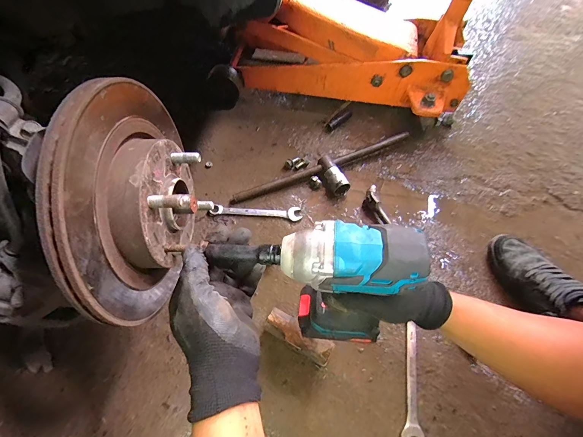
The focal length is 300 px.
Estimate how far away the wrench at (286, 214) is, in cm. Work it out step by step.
Edges: (208, 212), (302, 214)
Real span across the line of sight ~ 21.1 cm
Span in pixels = sqrt((302 - 208)**2 + (214 - 212)**2) = 94 px
Distance from the camera = focal length * real span / span in pixels = 300 * 21.1 / 94 = 67.3 cm
